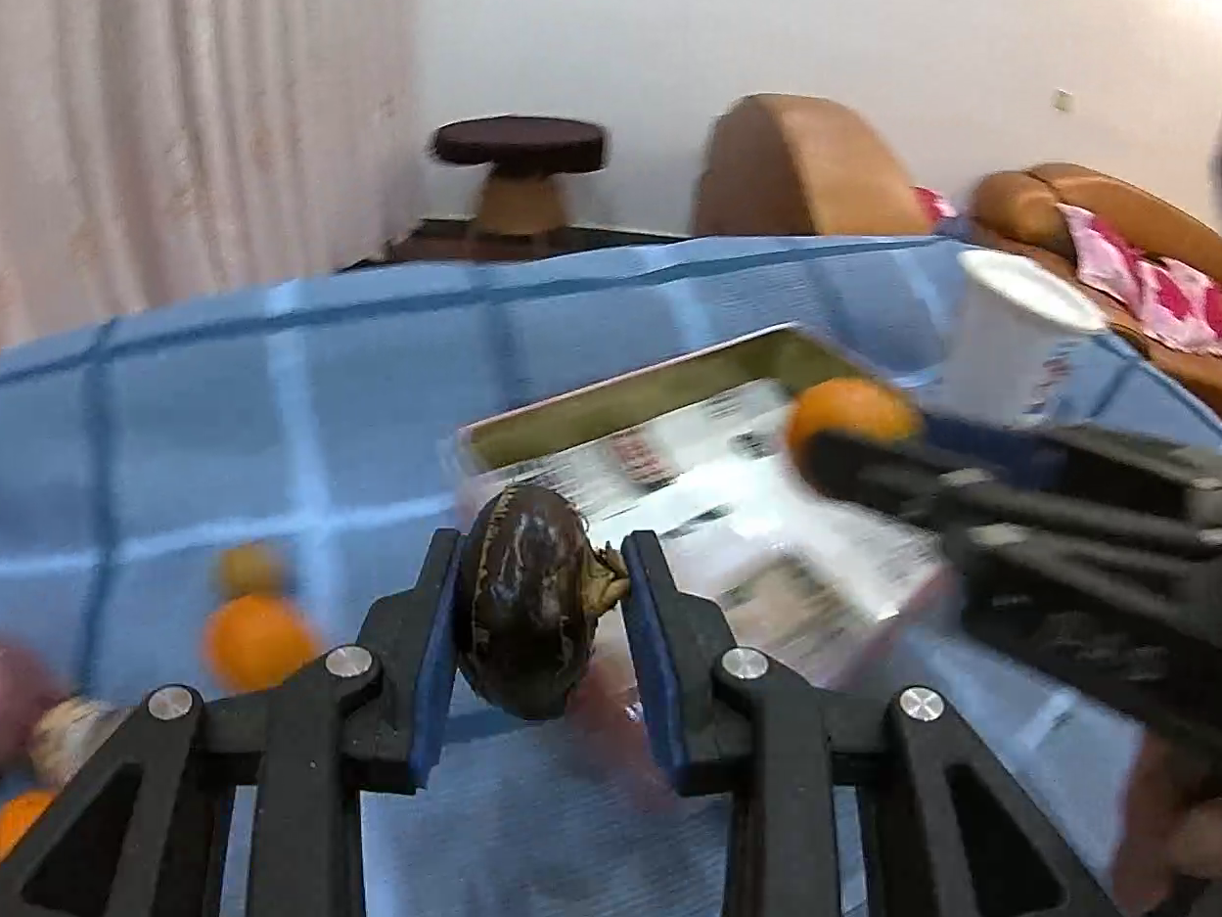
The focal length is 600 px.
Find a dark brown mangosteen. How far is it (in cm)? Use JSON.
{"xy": [529, 601], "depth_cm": 9.7}
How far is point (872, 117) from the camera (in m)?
2.05
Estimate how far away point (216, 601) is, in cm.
20.2
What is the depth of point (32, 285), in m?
0.80
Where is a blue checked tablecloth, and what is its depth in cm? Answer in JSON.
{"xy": [192, 425], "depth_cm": 25.0}
